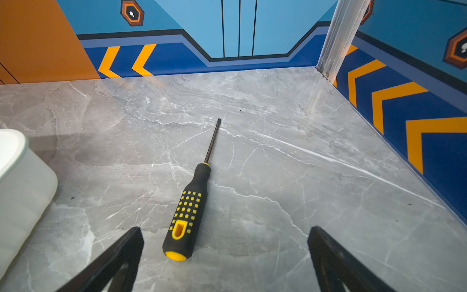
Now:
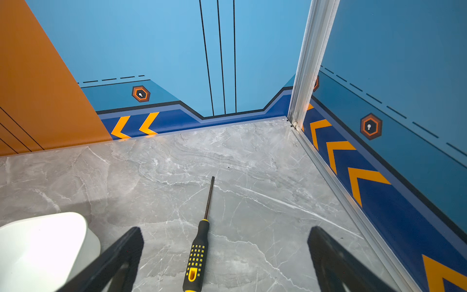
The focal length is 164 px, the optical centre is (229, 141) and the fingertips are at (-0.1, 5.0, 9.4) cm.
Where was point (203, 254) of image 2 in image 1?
[199, 204]
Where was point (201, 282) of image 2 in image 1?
[193, 243]
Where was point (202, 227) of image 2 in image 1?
[200, 171]
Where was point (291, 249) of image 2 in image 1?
[332, 212]
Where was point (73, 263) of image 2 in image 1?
out of view
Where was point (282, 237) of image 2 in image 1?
[316, 195]
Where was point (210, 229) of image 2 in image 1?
[211, 177]
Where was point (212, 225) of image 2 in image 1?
[214, 173]
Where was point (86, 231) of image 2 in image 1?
[23, 150]
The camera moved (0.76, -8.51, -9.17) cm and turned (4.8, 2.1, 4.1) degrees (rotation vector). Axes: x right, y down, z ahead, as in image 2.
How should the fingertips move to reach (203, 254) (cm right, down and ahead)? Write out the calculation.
In image 1: (199, 204)
Lens distortion: small, but non-square pixels can throw off triangulation
Depth ≈ 24.6 cm
Right of the camera ≈ -3.8 cm
Down from the camera ≈ 15.8 cm
From the fingertips = (right, down, depth) − fingertips = (-3.8, 15.8, 24.6) − (-0.1, 5.0, 9.4) = (-3.7, 10.8, 15.2) cm
Between the fingers? no
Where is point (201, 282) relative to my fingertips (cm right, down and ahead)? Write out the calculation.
In image 1: (193, 243)
Lens distortion: small, but non-square pixels can throw off triangulation
Depth ≈ 22.5 cm
Right of the camera ≈ -3.8 cm
Down from the camera ≈ 18.1 cm
From the fingertips = (right, down, depth) − fingertips = (-3.8, 18.1, 22.5) − (-0.1, 5.0, 9.4) = (-3.7, 13.1, 13.1) cm
Between the fingers? no
